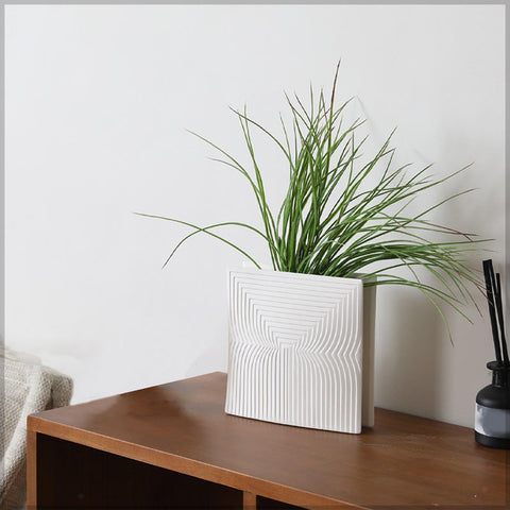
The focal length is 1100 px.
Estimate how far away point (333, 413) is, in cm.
143.5
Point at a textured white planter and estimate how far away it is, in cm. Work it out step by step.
Pixel: (300, 350)
Opposite edges: (251, 269), (353, 432)
Span in the image = sqrt((353 - 251)^2 + (432 - 269)^2) = 192 px
Actual span ≈ 25.5 cm
Distance = focal length * actual span / span in the image = 1100 * 25.5 / 192 = 146.1 cm
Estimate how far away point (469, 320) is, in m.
1.497
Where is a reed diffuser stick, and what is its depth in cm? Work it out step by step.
Pixel: (492, 309)
Opposite edges: (486, 260), (498, 362)
Span in the image = sqrt((498 - 486)^2 + (362 - 260)^2) = 103 px
Actual span ≈ 13.1 cm
Distance = focal length * actual span / span in the image = 1100 * 13.1 / 103 = 139.9 cm
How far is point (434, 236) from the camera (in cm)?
153.1
